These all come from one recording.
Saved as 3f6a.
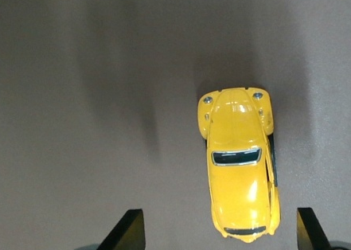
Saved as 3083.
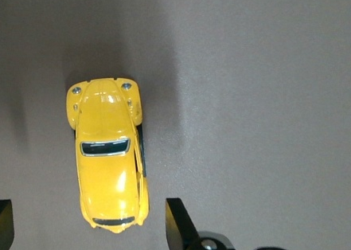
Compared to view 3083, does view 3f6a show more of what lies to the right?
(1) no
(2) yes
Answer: (1)
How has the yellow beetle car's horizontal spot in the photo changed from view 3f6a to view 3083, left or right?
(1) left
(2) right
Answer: (1)
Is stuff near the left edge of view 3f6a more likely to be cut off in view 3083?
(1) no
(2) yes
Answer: (2)
